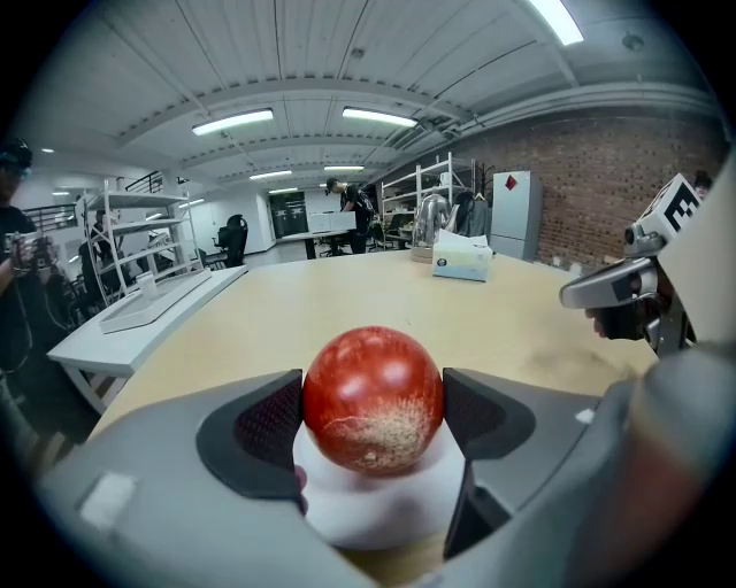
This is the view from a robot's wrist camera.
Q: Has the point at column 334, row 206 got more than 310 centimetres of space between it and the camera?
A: yes
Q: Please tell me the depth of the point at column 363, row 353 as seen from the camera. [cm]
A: Maybe 7 centimetres.
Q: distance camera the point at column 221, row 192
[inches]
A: I'd say 162 inches.
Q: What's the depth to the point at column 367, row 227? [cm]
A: About 242 centimetres from the camera.
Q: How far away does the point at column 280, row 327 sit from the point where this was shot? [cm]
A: The camera is 24 centimetres from the point at column 280, row 327.
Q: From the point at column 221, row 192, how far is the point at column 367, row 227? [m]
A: Somewhere around 5.51 metres.
